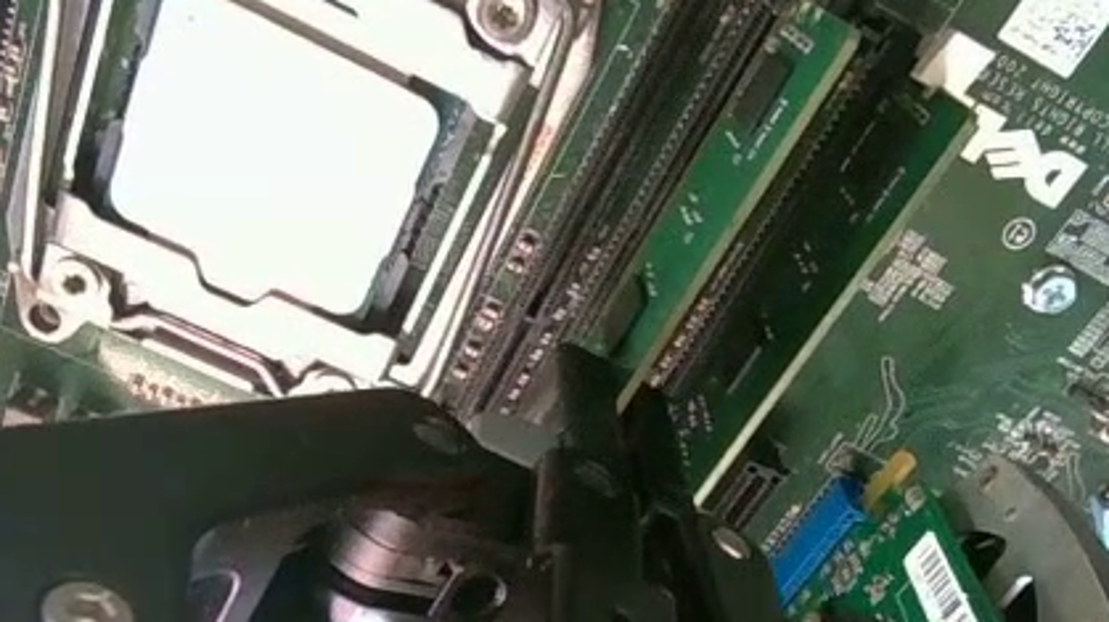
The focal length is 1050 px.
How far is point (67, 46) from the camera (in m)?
0.155
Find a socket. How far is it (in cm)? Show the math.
Location: (273, 133)
Edges: (45, 65), (541, 176)
Apparent span = √((541 - 45)² + (176 - 65)²) = 508 px
Real span ≈ 7.7 cm
Distance from the camera = focal length · real span / apparent span = 1050 · 7.7 / 508 = 15.9 cm
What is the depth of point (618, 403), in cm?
14.9
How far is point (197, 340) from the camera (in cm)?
17.9
